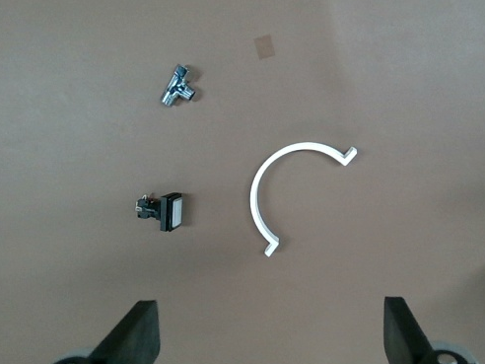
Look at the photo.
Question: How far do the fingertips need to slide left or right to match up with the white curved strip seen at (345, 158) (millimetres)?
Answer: right 78 mm

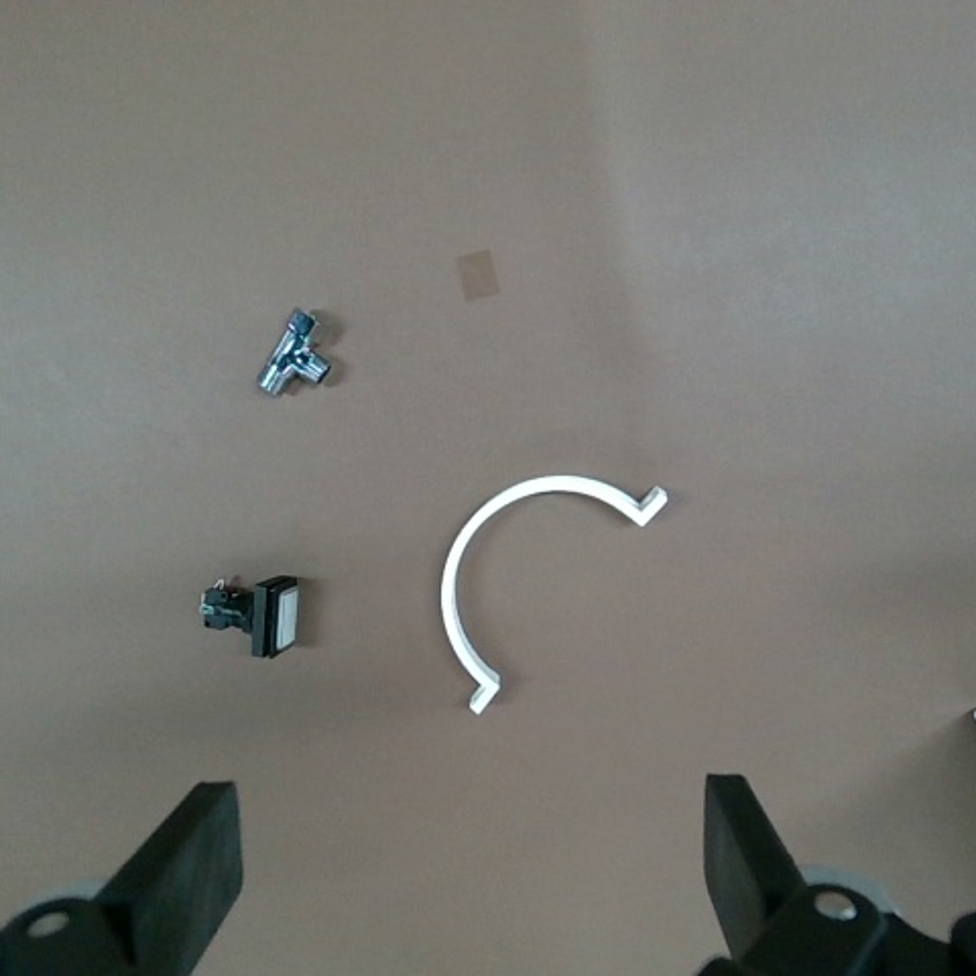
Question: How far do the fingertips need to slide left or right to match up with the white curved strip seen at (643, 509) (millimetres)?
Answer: right 89 mm

